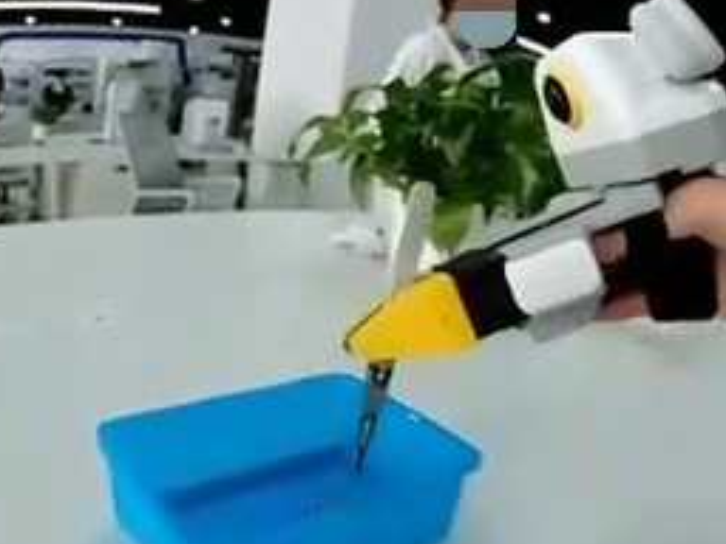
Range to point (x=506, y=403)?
Around 49.2cm
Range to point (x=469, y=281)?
Around 21.9cm
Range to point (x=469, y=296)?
Around 21.9cm
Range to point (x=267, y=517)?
Around 30.1cm
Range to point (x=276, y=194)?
Around 322.1cm
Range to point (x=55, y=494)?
Around 29.0cm
